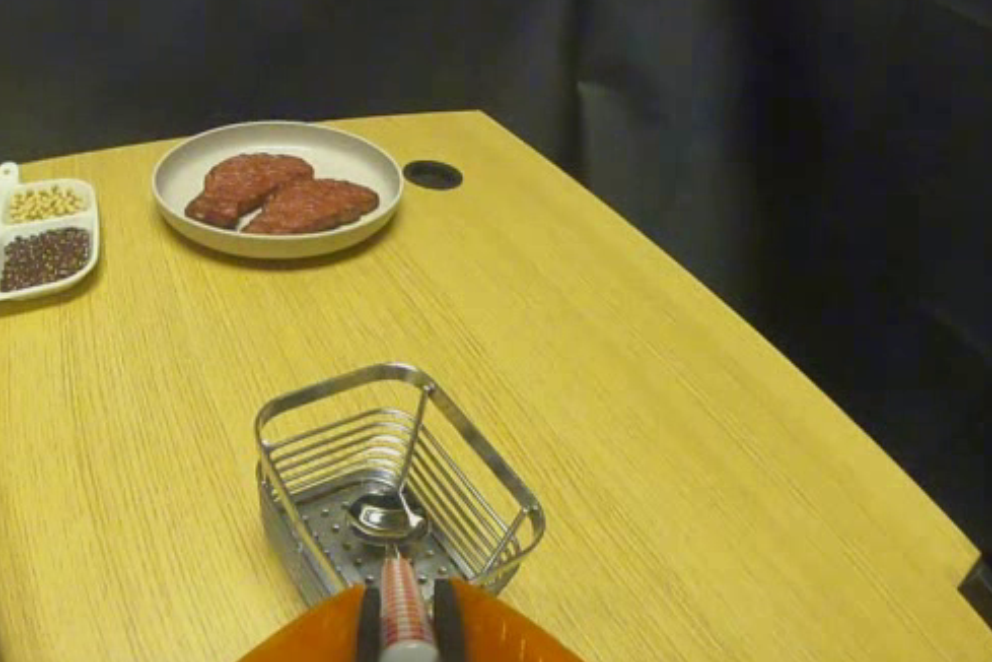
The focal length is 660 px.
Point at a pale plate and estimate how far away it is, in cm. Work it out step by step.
Pixel: (331, 149)
Edges: (155, 190), (402, 190)
Size in pixels = 402 - 155 = 247 px
True size ≈ 20.4 cm
Distance from the camera = focal length × true size / size in pixels = 660 × 20.4 / 247 = 54.5 cm
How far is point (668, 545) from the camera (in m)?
0.302
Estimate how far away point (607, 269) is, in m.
0.515
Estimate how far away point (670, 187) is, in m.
0.893
